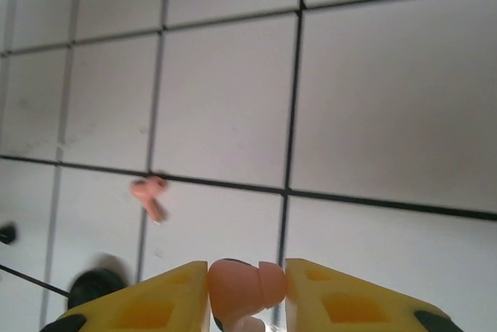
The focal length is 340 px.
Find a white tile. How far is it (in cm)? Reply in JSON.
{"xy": [406, 111], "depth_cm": 15.7}
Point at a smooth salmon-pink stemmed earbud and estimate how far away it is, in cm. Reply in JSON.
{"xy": [147, 189], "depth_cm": 21.5}
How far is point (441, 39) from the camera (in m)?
0.152
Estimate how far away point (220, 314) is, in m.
0.081
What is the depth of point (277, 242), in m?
0.183
